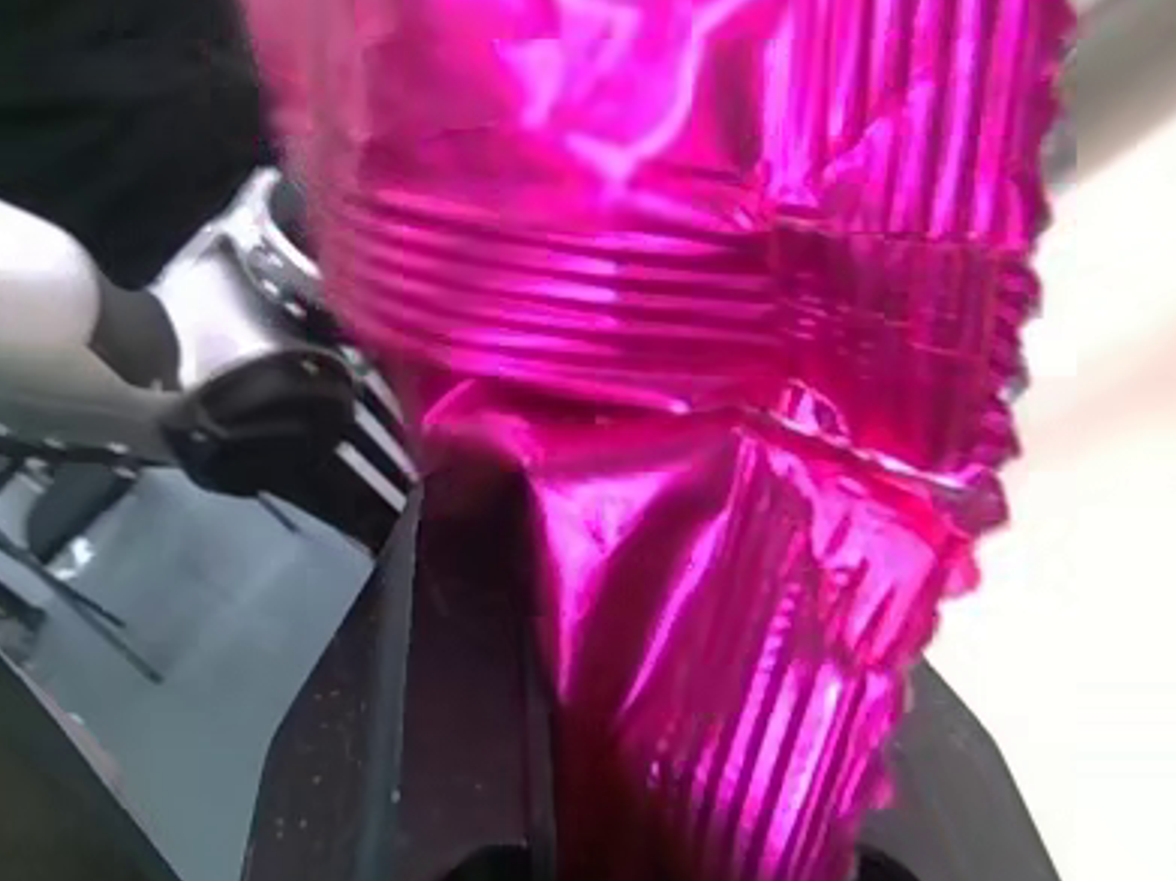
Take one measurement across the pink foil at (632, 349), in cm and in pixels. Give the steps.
Real size: about 4.1 cm
Opposite edges: (337, 310), (1011, 400)
Apparent size = sqrt((1011 - 337)^2 + (400 - 310)^2) = 680 px
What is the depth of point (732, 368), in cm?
6.6
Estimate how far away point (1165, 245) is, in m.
0.357
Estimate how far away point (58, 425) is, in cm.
35.7
